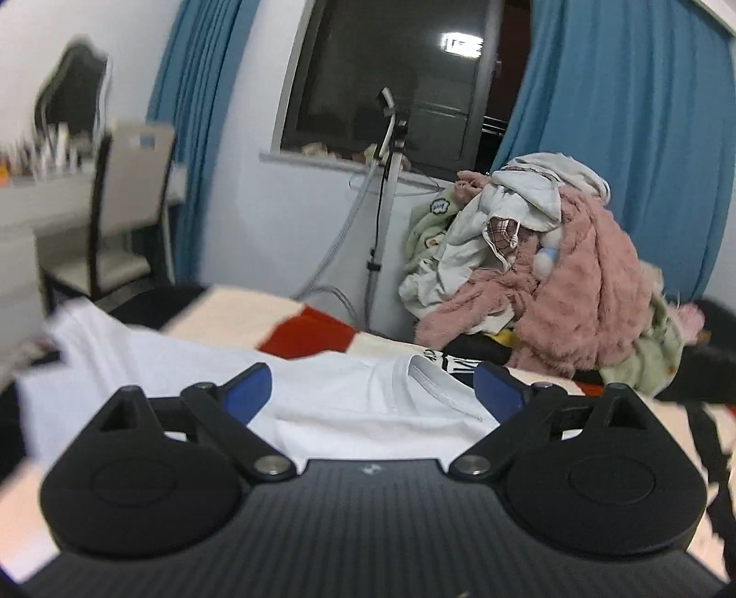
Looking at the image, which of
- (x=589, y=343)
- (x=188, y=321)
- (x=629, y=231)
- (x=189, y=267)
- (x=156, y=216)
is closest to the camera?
(x=188, y=321)

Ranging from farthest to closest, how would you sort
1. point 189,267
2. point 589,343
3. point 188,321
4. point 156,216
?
point 189,267 → point 156,216 → point 589,343 → point 188,321

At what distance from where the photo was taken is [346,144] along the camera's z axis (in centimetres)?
148.5

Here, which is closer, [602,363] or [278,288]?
[602,363]

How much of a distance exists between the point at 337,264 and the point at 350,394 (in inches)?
44.70

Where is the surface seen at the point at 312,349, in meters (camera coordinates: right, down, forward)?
(-0.071, 0.074, 0.386)

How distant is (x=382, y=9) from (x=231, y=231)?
133.7cm

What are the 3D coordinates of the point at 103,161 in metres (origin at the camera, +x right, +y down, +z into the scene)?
(-0.768, -0.352, 0.694)

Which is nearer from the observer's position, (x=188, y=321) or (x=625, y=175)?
(x=188, y=321)

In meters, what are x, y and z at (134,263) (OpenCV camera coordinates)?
(-0.926, -0.084, 1.079)

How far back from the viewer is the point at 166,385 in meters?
0.260

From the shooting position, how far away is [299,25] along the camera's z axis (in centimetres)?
125.2

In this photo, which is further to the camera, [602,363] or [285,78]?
[285,78]

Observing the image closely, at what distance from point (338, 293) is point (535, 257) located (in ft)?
2.765

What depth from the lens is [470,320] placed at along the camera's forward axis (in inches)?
36.96

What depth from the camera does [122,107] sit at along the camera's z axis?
3.635 ft

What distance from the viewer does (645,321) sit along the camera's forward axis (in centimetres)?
88.1

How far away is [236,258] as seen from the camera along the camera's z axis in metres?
1.587

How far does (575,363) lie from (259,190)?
145.0cm

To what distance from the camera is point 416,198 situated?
1.359 metres

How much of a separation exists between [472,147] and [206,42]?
4.555 feet

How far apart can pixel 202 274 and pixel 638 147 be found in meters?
2.255

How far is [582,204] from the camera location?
2.838 feet
